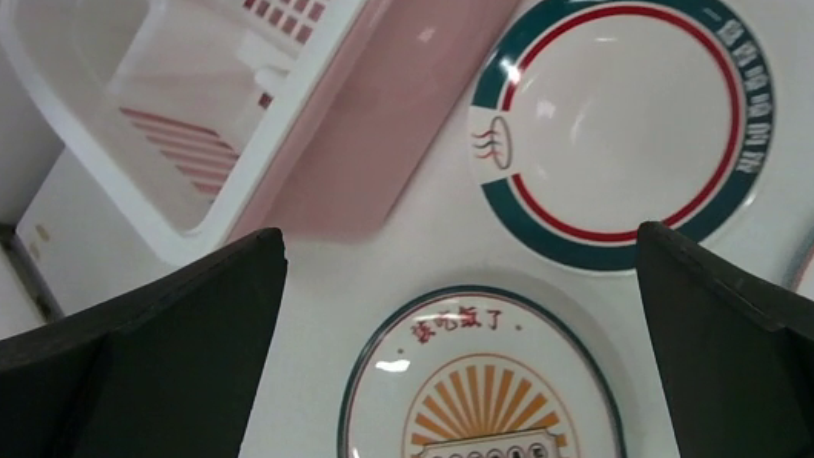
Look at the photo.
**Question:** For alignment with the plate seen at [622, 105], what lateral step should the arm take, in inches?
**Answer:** 3.5 inches right, roughly.

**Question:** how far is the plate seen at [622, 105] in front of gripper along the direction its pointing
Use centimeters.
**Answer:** 17.4 centimeters ahead.

